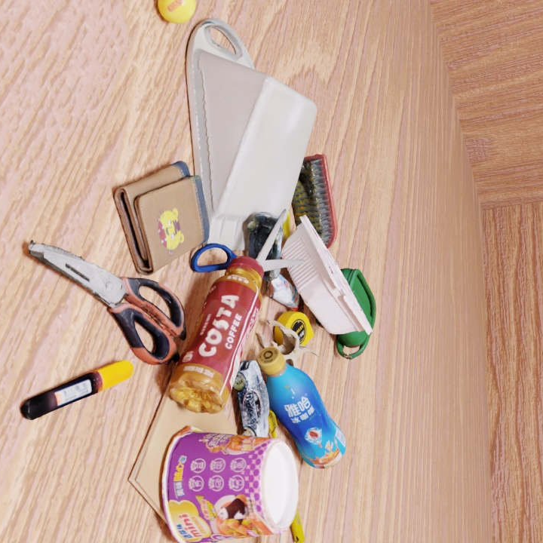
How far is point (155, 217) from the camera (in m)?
0.666
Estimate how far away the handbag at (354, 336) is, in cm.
111.5
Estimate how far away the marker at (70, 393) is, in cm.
55.0
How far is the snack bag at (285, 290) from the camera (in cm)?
93.6
